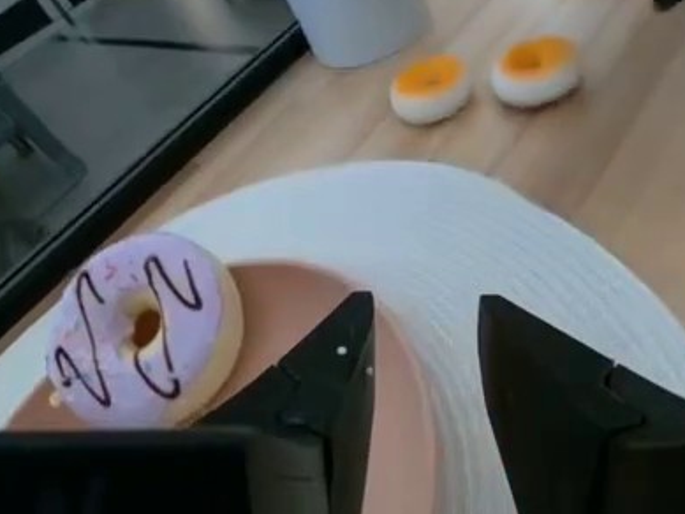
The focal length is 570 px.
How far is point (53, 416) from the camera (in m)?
0.24
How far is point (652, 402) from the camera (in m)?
0.07
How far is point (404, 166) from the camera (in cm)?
31.2
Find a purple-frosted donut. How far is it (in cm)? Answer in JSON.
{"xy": [147, 335], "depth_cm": 23.9}
